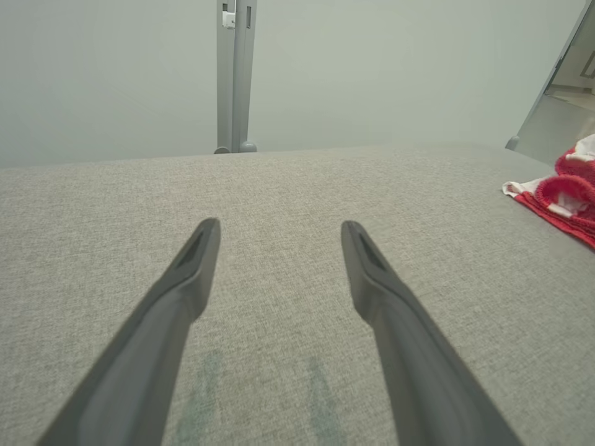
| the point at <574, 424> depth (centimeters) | 14.7 |
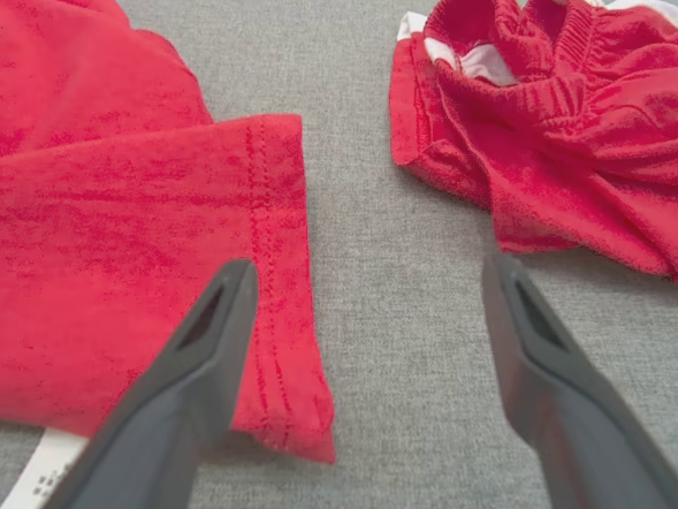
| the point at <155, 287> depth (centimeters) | 16.4 |
